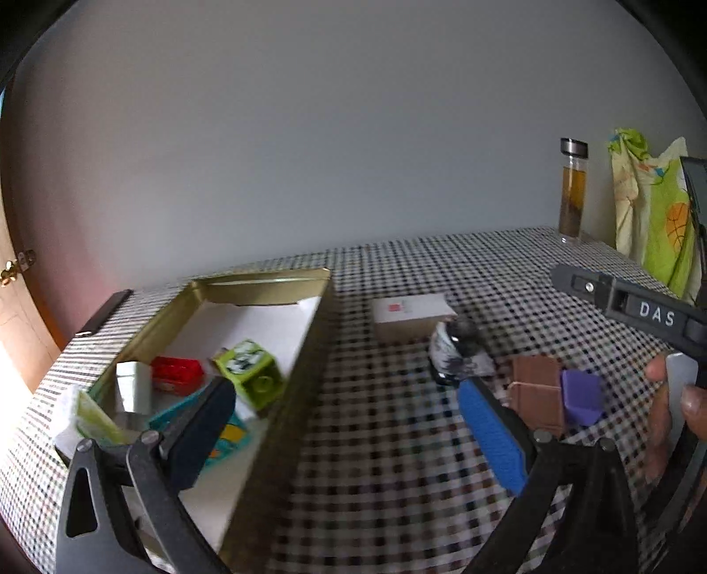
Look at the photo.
Prompt: Do you think the copper case at column 537, row 392 or the red block at column 176, row 375 is closer to the camera?
Response: the copper case

Prompt: How much deeper does the spot at pixel column 243, row 103 sit in the image than the open gold tin at column 283, row 388 in centimeters?
Response: 18.6 centimetres

Prompt: Say how far the open gold tin at column 283, row 388 is from the copper case at column 537, row 392. Answer in centimeters.
Response: 17.3 centimetres

Prompt: Of the spot at pixel column 305, row 355 and the green cube at column 249, row 373, which is a longer way from the camera?
Response: the spot at pixel column 305, row 355

Prompt: The white box at column 411, row 311 — depth in centimeters?
Response: 24.2 centimetres

Prompt: If you measured straight from the white box at column 411, row 311 to the red block at column 176, row 375 with a ruler, what would you get in centimeters?
Response: 22.0 centimetres

Prompt: Between the white block at column 132, row 388 and the green cube at column 249, row 373, what's the distance in centimeters?
Response: 12.4 centimetres

Prompt: Figure out whether the white block at column 132, row 388 or the spot at pixel column 566, row 409 is nearer the camera.
Response: the spot at pixel column 566, row 409

